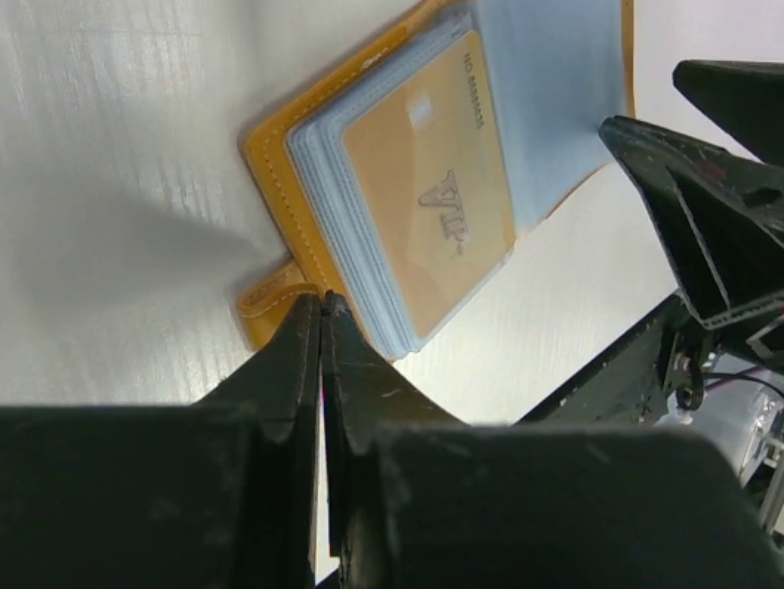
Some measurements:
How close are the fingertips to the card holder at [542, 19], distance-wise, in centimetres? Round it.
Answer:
12
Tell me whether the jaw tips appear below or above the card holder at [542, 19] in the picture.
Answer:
below
